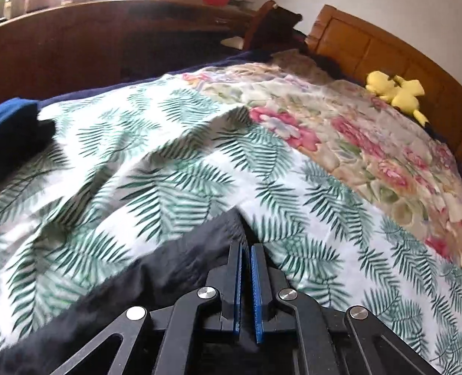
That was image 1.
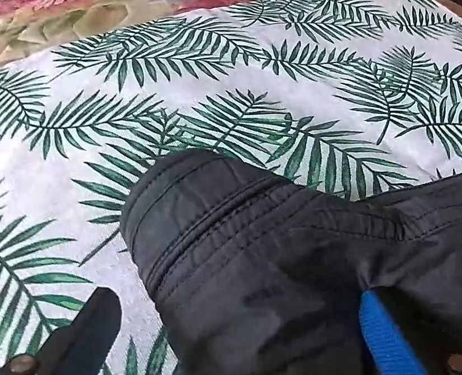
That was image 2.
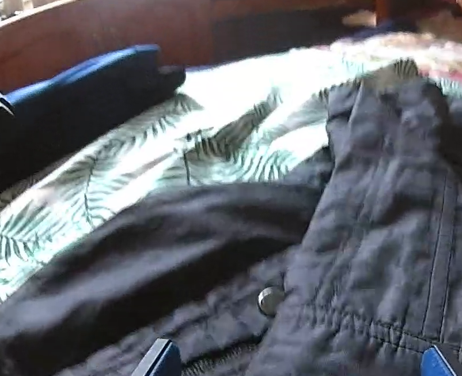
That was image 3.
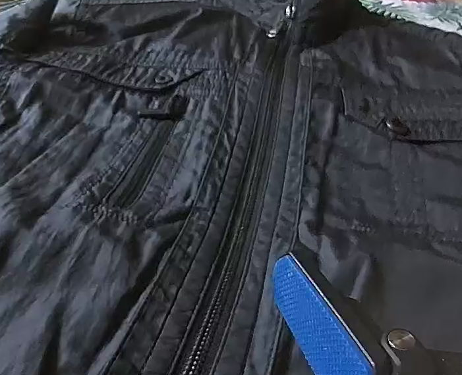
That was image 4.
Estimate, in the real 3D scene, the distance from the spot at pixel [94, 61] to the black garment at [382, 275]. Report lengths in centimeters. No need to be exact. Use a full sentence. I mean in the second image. The Euclidean distance from the spot at pixel [94, 61] to the black garment at [382, 275] measures 30 centimetres.
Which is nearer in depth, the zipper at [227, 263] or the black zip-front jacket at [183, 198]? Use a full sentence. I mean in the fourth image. Of the zipper at [227, 263] and the black zip-front jacket at [183, 198], the shallower in depth is the zipper.
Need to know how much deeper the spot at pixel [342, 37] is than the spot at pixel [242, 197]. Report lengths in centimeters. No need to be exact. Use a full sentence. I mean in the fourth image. The offset in depth of the spot at pixel [342, 37] relative to the spot at pixel [242, 197] is 15 centimetres.
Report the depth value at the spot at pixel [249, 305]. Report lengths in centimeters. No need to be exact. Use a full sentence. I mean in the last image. The distance between the lens and the spot at pixel [249, 305] is 16 centimetres.
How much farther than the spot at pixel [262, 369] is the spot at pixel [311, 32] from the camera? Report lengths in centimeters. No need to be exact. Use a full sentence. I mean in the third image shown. The spot at pixel [311, 32] is farther from the camera than the spot at pixel [262, 369] by 138 centimetres.
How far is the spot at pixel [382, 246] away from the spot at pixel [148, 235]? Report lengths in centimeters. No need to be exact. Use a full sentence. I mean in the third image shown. Measured point to point, the spot at pixel [382, 246] and the spot at pixel [148, 235] are 12 centimetres apart.
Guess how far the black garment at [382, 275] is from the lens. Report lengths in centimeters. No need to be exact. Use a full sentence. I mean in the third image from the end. The distance between the lens and the black garment at [382, 275] is 12 centimetres.
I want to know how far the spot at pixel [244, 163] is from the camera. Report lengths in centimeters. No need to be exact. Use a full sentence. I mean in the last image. Looking through the camera, the spot at pixel [244, 163] is about 23 centimetres away.
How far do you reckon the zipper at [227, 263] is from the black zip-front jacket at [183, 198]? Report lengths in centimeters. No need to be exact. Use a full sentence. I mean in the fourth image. The black zip-front jacket at [183, 198] lies at a distance from the zipper at [227, 263] of about 5 centimetres.
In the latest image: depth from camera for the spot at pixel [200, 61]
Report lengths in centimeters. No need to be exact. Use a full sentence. The picture puts the spot at pixel [200, 61] at a depth of 31 centimetres.
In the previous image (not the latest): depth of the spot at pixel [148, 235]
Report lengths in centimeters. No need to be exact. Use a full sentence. The distance from the camera to the spot at pixel [148, 235] is 18 centimetres.
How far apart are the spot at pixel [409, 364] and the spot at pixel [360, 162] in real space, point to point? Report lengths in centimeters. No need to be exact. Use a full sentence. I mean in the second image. The 3D distance between the spot at pixel [409, 364] and the spot at pixel [360, 162] comes to 16 centimetres.
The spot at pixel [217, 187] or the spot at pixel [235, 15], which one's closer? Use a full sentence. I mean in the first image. The nearer to the camera, of the spot at pixel [235, 15] and the spot at pixel [217, 187], is the spot at pixel [217, 187].
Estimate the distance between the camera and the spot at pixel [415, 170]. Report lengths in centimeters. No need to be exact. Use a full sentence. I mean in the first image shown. Along the camera's viewing axis, the spot at pixel [415, 170] is 66 centimetres out.
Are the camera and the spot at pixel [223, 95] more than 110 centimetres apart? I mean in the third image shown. No
